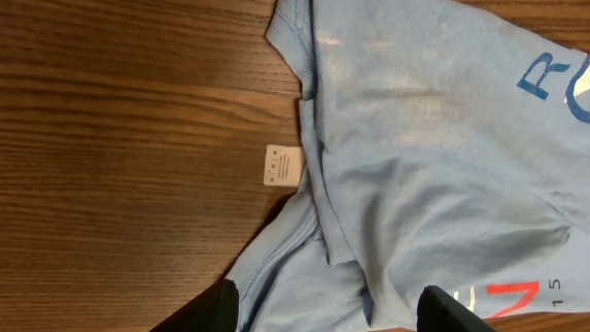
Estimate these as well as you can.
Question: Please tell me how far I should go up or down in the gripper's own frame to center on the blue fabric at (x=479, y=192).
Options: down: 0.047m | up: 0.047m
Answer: down: 0.047m

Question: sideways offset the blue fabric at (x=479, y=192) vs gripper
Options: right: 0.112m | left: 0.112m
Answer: right: 0.112m

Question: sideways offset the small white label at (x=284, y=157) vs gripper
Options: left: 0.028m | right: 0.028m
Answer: left: 0.028m

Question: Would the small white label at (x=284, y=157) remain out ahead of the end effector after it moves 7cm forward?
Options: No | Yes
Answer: Yes

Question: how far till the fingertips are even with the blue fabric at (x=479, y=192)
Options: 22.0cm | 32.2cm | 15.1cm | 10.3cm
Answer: 15.1cm

